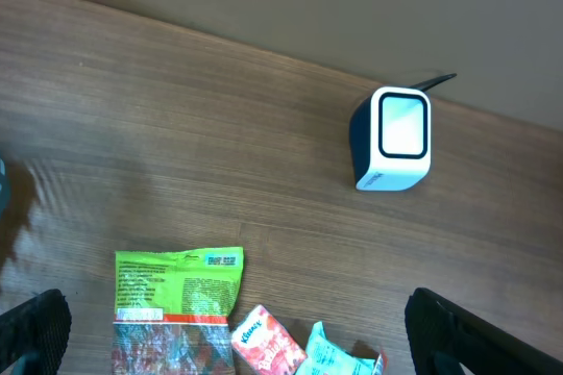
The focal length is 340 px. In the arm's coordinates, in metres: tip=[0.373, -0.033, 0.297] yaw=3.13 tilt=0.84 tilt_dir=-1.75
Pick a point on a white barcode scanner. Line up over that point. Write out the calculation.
White barcode scanner: pixel (390, 123)
Spot straight below the gripper: (187, 315)
Offset right in the picture ~ 0.238 m
Offset up in the picture ~ 0.232 m
Picture right, in the arm's axes = (cos(yaw), sin(yaw)) = (cos(3.13), sin(3.13)) = (-1.000, 0.012)
Picture up, in the arm's axes = (-sin(yaw), cos(yaw)) = (-0.012, -1.000)
Move = offset right * picture right + offset up * picture up = 0.238 * (-1.000, 0.012) + 0.232 * (-0.012, -1.000) = (-0.241, -0.229) m
Target = tip + move = (0.373, -0.033) + (-0.241, -0.229) = (0.132, -0.262) m
Length of the move = sqrt((-0.241)**2 + (-0.229)**2) = 0.332 m
Lined up before moving (within 0.02 m)? 0.332 >= 0.02, so no
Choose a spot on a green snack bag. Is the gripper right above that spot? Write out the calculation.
Green snack bag: pixel (177, 286)
Spot straight below the gripper: (187, 315)
Offset right in the picture ~ -0.012 m
Offset up in the picture ~ 0.029 m
Picture right, in the arm's axes = (cos(yaw), sin(yaw)) = (cos(3.13), sin(3.13)) = (-1.000, 0.012)
Picture up, in the arm's axes = (-sin(yaw), cos(yaw)) = (-0.012, -1.000)
Move = offset right * picture right + offset up * picture up = -0.012 * (-1.000, 0.012) + 0.029 * (-0.012, -1.000) = (0.012, -0.029) m
Target = tip + move = (0.373, -0.033) + (0.012, -0.029) = (0.385, -0.062) m
Length of the move = sqrt(0.012**2 + (-0.029)**2) = 0.031 m
Lined up (within 0.02 m)? 0.031 >= 0.02, so no
